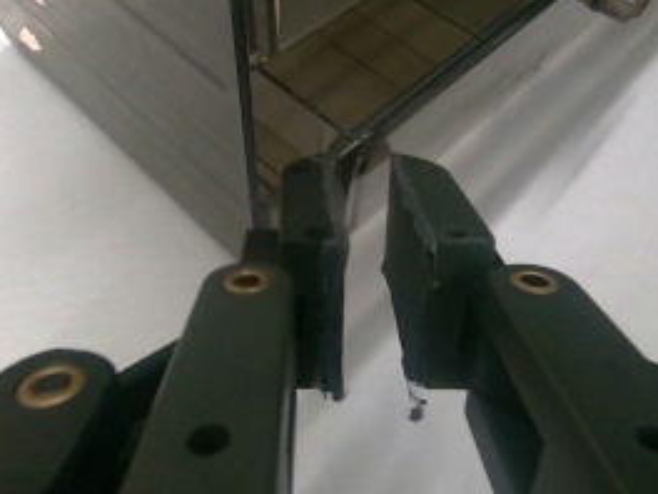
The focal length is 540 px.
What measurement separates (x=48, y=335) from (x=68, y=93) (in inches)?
3.12

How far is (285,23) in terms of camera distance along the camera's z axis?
8.7cm

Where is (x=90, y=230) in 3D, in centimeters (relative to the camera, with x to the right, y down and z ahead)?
(-6.9, -0.5, 15.5)

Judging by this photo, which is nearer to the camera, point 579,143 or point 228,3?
point 228,3

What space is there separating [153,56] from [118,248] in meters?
0.066

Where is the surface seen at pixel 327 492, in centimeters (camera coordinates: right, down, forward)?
(0.0, 5.7, 12.4)

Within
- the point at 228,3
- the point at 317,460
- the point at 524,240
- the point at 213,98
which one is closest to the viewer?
the point at 228,3

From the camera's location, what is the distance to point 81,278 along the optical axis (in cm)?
14.7

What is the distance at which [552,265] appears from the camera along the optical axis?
15.8 cm

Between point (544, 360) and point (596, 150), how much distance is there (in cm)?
14.4

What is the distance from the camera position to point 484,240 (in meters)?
0.080

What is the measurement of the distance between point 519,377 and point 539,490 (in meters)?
0.013

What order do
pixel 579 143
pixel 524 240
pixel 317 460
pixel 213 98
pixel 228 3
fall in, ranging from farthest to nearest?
pixel 579 143 → pixel 524 240 → pixel 317 460 → pixel 213 98 → pixel 228 3

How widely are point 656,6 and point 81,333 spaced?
0.249 meters

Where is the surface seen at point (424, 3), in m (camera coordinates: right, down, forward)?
(0.034, -0.086, 0.194)

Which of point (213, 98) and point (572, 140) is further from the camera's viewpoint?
point (572, 140)

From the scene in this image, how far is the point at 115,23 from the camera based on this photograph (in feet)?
0.356

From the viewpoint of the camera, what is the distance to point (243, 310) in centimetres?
7.0

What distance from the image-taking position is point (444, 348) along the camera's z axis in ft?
0.278

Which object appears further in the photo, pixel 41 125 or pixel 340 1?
pixel 41 125

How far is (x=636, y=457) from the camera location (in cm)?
5.0

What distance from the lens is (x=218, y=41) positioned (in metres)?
0.083

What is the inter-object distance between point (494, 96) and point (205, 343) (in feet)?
0.477
